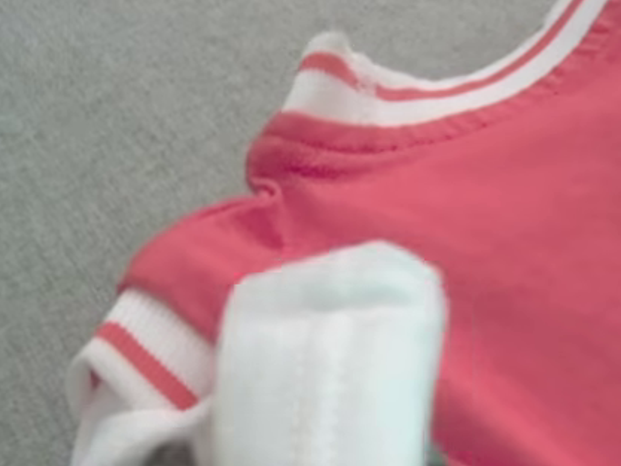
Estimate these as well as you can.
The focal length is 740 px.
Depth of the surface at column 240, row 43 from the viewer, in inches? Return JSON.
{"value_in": 8.9}
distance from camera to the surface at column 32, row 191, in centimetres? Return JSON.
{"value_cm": 18.1}
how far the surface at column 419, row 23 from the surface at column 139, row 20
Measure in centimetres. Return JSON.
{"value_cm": 8.3}
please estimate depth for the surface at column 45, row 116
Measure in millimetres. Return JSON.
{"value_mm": 201}
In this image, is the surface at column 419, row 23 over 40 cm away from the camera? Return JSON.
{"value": false}
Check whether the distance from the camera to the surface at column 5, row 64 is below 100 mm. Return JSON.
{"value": false}
